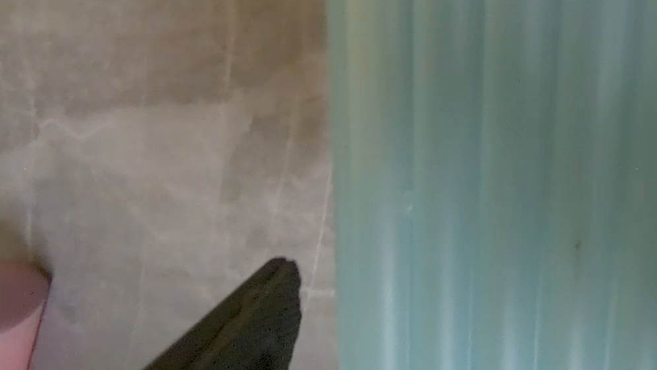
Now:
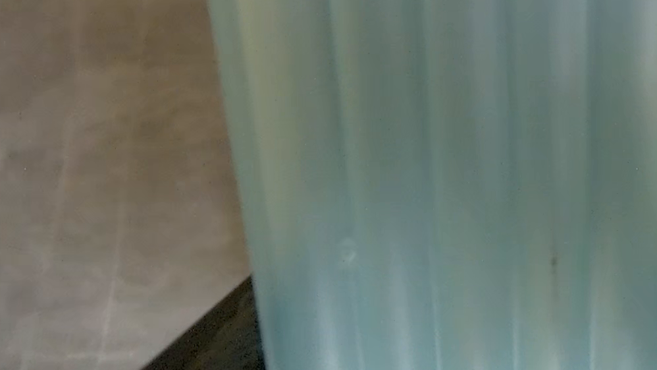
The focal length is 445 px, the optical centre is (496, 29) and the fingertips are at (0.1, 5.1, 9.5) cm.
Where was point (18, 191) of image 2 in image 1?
[259, 149]
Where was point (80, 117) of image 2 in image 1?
[304, 91]
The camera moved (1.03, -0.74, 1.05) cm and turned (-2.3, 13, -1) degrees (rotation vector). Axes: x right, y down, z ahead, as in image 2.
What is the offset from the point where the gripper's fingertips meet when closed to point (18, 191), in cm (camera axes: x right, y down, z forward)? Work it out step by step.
Match in image 1: (259, 149)
Lens distortion: small
Corrected for the turn = (259, 149) rotated by (2.3, -13, 1) degrees = (110, 143)
Parallax in x = 110 - 18 = 92 px
Pixels from centre = 110 - 496 = -386 px
Depth = (focal length * move right - pixels from centre * move ahead) / parallax = (445 * 1.03 - (-386) * 1.05) / 92 = (458.35 - (-405.3)) / 92 = 863.65 / 92 = 9.4 cm
Right of the camera ≈ -10.1 cm
Down from the camera ≈ 3.2 cm
From the fingertips = (right, down, depth) - fingertips = (-10.1, 3.2, 9.4) - (0.1, 5.1, 9.5) = (-10.2, -1.9, -0.1) cm
Would the fingertips close on that exact spot? no
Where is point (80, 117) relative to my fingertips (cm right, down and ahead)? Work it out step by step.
Match in image 1: (304, 91)
Lens distortion: small
Corrected for the turn = (304, 91) rotated by (2.3, -13, 1) degrees = (169, 75)
Parallax in x = 169 - 80 = 89 px
Pixels from centre = 169 - 496 = -327 px
Depth = (focal length * move right - pixels from centre * move ahead) / parallax = (445 * 1.03 - (-327) * 1.05) / 89 = (458.35 - (-343.35)) / 89 = 801.7 / 89 = 9.0 cm
Right of the camera = (x - centre x) * depth / focal length = (80 - 496) * 9.0 / 445 = -8.4 cm
Down from the camera = (y - centre y) * depth / focal length = (117 - 29) * 9.0 / 445 = 1.8 cm
From the fingertips = (right, down, depth) - fingertips = (-8.4, 1.8, 9.0) - (0.1, 5.1, 9.5) = (-8.5, -3.3, -0.5) cm
Would the fingertips close on that exact spot? no
